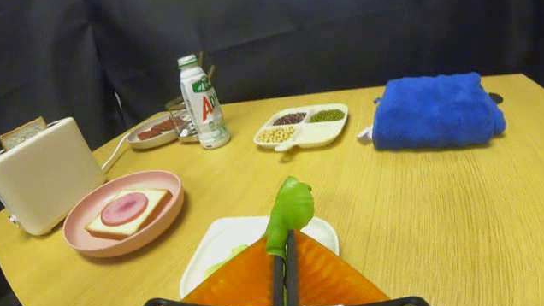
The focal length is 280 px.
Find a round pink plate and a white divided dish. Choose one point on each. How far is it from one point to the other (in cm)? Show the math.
Round pink plate: at (91, 243), depth ≈ 27.9 cm
White divided dish: at (322, 134), depth ≈ 45.8 cm
Gap across the image ≈ 36.6 cm
Depth gap = 45.8 - 27.9 = 17.9 cm
Distance = sqrt(gap across the image^2 + depth gap^2) = sqrt(36.6^2 + 17.9^2) = 40.7 cm
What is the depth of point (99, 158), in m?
0.63
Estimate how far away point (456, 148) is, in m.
0.34
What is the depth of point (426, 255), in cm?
19.0
